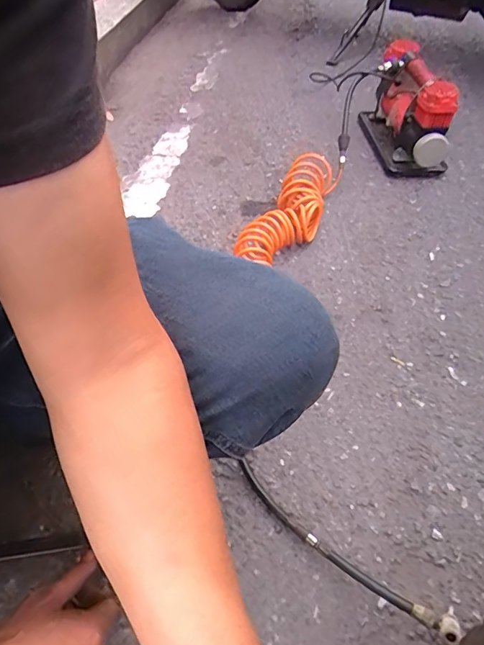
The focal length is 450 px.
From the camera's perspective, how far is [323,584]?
1.572 ft

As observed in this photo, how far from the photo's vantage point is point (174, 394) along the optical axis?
0.263 m

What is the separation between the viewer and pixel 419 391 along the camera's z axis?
0.637m

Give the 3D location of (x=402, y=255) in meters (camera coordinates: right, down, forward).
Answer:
(0.289, -0.120, 0.814)

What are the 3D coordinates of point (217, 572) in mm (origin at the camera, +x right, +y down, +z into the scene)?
(-13, 136, 246)

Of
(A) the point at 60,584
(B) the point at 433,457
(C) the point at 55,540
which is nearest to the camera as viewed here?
(A) the point at 60,584

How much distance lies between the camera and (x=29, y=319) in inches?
9.19

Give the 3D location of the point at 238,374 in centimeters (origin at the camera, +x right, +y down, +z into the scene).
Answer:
(-0.2, 3.4, 29.8)

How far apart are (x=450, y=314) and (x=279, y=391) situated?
1.748ft

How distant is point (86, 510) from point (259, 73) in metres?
1.412

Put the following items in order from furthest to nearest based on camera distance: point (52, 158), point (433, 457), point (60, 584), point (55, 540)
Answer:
point (433, 457) → point (55, 540) → point (60, 584) → point (52, 158)

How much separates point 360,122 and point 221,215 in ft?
1.599

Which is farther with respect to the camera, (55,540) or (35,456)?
(35,456)

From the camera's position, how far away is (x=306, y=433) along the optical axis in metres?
0.592

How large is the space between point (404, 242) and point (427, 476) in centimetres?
44.8

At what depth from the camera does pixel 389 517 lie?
0.527 meters

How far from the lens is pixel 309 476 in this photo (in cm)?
55.7

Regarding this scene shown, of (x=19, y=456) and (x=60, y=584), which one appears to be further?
(x=19, y=456)

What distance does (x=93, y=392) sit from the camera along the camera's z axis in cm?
24.5

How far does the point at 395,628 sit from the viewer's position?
458mm

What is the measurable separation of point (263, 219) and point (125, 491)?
2.045ft

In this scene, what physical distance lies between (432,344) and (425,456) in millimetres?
188

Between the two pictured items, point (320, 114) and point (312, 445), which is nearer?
point (312, 445)
